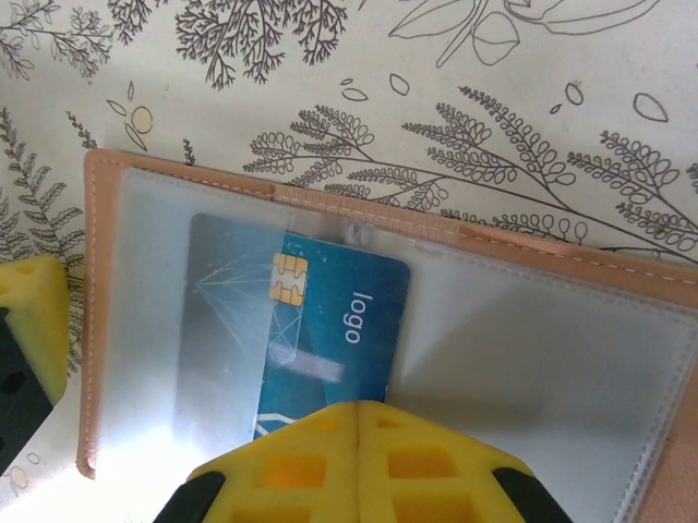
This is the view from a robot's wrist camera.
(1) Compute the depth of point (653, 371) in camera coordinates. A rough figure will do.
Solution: approx. 8 cm
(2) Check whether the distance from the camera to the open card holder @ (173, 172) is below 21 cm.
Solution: yes
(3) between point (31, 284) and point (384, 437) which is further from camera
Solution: point (31, 284)
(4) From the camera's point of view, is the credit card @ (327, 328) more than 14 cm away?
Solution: no
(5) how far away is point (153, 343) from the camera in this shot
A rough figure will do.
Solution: approx. 12 cm
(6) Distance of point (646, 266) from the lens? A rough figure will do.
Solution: approx. 8 cm
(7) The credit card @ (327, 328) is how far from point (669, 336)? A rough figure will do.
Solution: approx. 7 cm
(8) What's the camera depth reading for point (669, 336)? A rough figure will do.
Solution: approx. 8 cm
